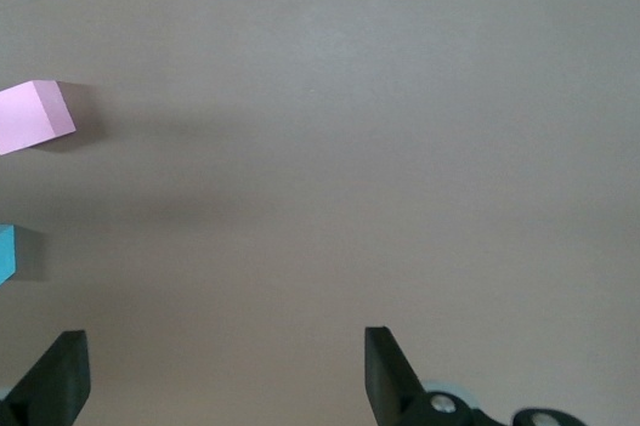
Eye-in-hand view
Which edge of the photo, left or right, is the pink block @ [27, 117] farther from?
right
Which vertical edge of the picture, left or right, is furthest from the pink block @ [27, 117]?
right
